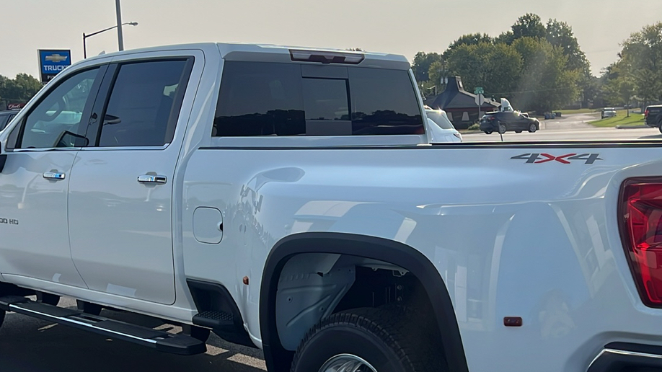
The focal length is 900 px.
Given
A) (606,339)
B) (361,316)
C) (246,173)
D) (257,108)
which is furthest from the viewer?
(257,108)

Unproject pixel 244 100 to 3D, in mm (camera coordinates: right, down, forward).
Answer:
(-493, -484, 5154)

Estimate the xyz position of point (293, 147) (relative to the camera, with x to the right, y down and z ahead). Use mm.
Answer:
(-188, -191, 4496)

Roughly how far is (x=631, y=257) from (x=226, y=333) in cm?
232

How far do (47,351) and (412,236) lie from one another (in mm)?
4129

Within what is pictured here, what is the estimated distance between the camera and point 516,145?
3308mm

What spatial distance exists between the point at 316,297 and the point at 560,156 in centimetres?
159

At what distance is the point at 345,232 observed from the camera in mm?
3737

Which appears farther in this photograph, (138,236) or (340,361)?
(138,236)

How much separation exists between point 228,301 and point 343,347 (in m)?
1.03

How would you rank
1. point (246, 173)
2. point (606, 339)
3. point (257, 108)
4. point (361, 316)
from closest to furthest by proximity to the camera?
1. point (606, 339)
2. point (361, 316)
3. point (246, 173)
4. point (257, 108)

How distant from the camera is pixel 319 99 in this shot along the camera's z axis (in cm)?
558

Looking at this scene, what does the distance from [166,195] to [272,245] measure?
3.21 feet

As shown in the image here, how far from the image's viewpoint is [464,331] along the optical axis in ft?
10.8

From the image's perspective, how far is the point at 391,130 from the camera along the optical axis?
236 inches

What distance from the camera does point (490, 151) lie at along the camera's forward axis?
10.9ft

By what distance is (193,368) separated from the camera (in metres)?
6.17

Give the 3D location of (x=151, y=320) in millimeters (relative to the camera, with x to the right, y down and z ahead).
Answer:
(-1423, 1068, 7135)

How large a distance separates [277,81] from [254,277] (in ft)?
5.03

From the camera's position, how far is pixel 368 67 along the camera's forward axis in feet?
19.2

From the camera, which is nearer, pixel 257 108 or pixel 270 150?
pixel 270 150

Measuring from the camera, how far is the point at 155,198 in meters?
4.88
